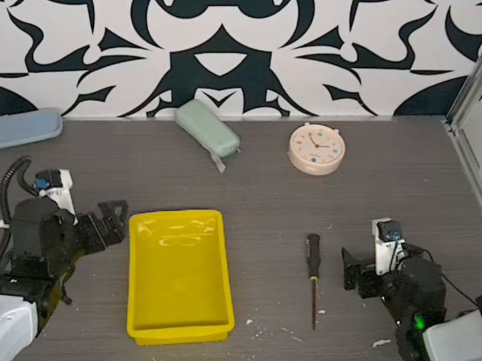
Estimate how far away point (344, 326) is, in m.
0.906
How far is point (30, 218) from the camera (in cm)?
65.1
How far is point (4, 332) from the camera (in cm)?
55.4
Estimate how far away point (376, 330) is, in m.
0.902
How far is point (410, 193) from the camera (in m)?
1.130
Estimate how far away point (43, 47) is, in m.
1.121
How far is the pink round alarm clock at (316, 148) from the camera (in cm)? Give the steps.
Physical span ≈ 13.6 cm
Edges: (286, 148), (346, 148)
Span in the image = 346 − 286 = 60 px
Focal length ≈ 500 px
Depth = focal length × physical span ÷ span in the image = 500 × 13.6 ÷ 60 = 113.3 cm
